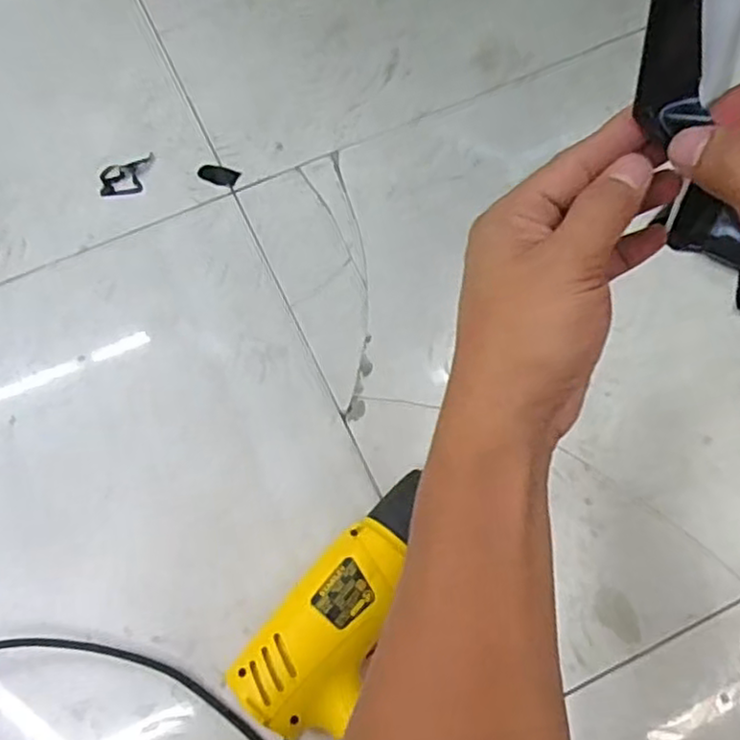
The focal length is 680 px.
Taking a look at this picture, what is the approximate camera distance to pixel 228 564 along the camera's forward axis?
0.616m

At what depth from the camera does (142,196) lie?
0.800 meters

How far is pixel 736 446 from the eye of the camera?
0.639m

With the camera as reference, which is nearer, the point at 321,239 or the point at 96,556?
the point at 96,556

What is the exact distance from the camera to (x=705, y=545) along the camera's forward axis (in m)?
0.592

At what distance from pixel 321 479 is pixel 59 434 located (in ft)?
0.866

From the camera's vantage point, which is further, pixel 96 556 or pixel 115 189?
pixel 115 189

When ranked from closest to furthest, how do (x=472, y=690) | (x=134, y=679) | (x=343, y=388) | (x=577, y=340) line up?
1. (x=472, y=690)
2. (x=577, y=340)
3. (x=134, y=679)
4. (x=343, y=388)

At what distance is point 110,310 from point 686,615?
2.074ft

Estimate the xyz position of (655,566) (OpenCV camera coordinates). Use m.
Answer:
(0.245, 0.169, 0.587)

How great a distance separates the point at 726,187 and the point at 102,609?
0.573m

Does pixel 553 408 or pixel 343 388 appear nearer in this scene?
pixel 553 408

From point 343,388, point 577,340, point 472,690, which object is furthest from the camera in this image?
point 343,388

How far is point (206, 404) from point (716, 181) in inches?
21.08

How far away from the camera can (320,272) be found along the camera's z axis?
2.423ft

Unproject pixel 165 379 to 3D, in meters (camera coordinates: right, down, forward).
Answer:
(-0.210, 0.009, 0.700)

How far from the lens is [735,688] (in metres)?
0.543

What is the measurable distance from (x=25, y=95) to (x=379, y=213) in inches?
20.03

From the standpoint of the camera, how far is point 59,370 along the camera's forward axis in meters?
0.714

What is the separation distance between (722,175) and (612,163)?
4.8 cm

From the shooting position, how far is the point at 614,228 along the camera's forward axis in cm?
25.8

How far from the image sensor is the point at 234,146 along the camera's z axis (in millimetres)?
822

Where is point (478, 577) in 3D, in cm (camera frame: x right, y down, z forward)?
(3.8, 7.3, 24.0)
